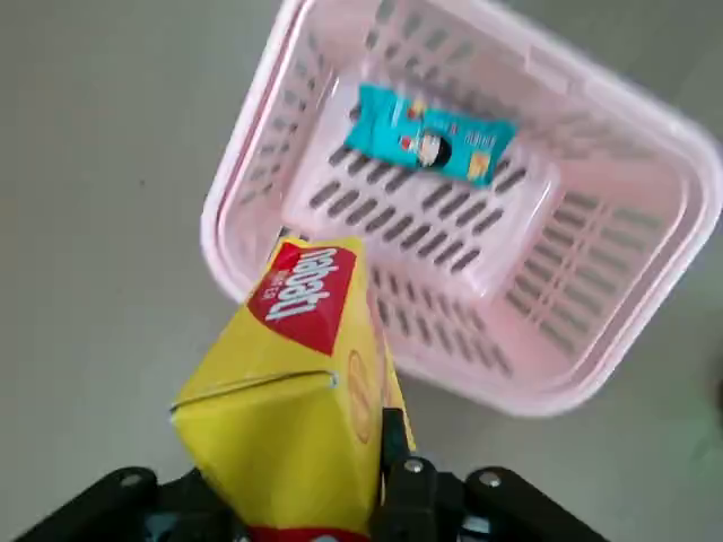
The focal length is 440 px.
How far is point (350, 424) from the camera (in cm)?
9.0
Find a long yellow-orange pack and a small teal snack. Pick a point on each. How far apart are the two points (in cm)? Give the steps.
Long yellow-orange pack: at (277, 414), depth ≈ 8.4 cm
Small teal snack: at (398, 130), depth ≈ 34.2 cm
Offset in the image plane ≈ 14.6 cm
Depth offset = 34.2 - 8.4 = 25.8 cm
Total distance = √(offset in the image plane² + depth offset²) = √(14.6² + 25.8²) = 29.6 cm
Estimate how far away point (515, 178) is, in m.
0.395
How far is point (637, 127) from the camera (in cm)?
24.7
